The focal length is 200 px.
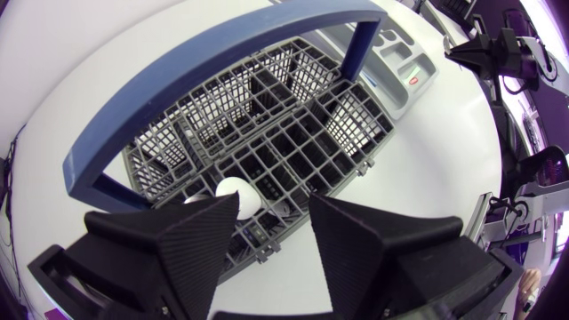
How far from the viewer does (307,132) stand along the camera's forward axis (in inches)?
6.46

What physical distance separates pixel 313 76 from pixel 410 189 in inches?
9.72

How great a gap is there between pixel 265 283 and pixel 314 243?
0.08m

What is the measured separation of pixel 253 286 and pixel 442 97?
557 mm

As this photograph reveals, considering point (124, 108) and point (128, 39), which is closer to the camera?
point (124, 108)

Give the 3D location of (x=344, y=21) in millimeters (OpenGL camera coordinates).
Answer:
(36, 65, -88)

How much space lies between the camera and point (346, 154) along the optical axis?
15.5cm

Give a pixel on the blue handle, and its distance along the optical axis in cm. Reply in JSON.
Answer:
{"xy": [211, 56], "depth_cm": 5.9}

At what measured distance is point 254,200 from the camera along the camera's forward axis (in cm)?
13.0

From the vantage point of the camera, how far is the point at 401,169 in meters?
0.28

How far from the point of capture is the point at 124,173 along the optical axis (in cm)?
24.4

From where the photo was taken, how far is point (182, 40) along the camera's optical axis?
0.35 meters

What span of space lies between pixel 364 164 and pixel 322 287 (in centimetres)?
18.0

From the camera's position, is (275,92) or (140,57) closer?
(275,92)

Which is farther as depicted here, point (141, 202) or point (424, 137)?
point (424, 137)

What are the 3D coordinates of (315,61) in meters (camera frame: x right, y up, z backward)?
(0.039, 0.084, -0.188)

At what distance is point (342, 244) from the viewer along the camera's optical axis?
0.214 feet

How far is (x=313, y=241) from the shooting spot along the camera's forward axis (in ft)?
0.78
